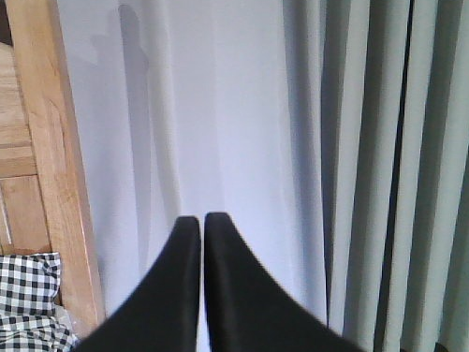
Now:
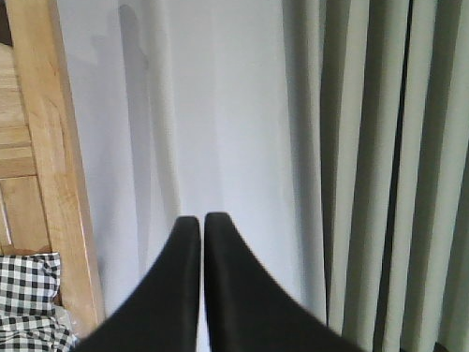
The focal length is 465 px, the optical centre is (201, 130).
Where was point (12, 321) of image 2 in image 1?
[12, 321]
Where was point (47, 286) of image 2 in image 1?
[47, 286]
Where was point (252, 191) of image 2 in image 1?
[252, 191]
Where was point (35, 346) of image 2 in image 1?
[35, 346]
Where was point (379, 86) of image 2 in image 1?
[380, 86]
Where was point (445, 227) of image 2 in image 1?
[445, 228]
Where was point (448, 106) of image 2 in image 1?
[449, 106]
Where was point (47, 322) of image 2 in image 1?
[47, 322]
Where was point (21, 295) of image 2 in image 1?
[21, 295]
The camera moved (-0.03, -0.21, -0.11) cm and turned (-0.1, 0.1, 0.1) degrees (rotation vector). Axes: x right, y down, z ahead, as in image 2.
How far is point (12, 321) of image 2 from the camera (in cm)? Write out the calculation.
Match in image 1: (12, 321)
Lens distortion: small
With the camera's turn undone = (12, 321) rotated by (0.1, -0.1, -0.1) degrees = (12, 321)
Shift in x = 12 - 12 = 0 px, too small to triangulate
Depth ≈ 75.1 cm
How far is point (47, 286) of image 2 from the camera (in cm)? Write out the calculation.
Match in image 1: (47, 286)
Lens distortion: small
With the camera's turn undone = (47, 286) rotated by (0.1, -0.1, -0.1) degrees = (46, 285)
Shift in x = 46 - 47 = -1 px, too small to triangulate
Depth ≈ 80.5 cm
